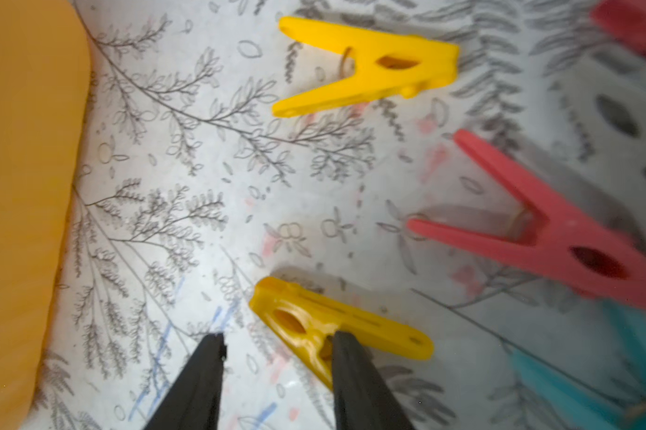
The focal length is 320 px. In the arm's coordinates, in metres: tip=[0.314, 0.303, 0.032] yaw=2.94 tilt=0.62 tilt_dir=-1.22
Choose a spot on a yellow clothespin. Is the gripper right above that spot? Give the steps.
Yellow clothespin: pixel (318, 322)
Spot straight below the gripper: (289, 336)
Gap right in the image ≈ 0.010 m
Gap up in the image ≈ 0.006 m
Image right, in the arm's axes = (cos(yaw), sin(yaw)) = (cos(2.94), sin(2.94)) = (-0.980, 0.200)
Image up, in the arm's axes = (-sin(yaw), cos(yaw)) = (-0.200, -0.980)
Move = gap right × image right + gap up × image up = 0.010 × (-0.980, 0.200) + 0.006 × (-0.200, -0.980) = (-0.011, -0.004) m
Goal = tip + move = (0.314, 0.303) + (-0.011, -0.004) = (0.303, 0.299) m
Distance to move = √((-0.011)² + (-0.004)²) = 0.012 m
Lined up (within 0.02 m)? 0.012 < 0.02, so yes
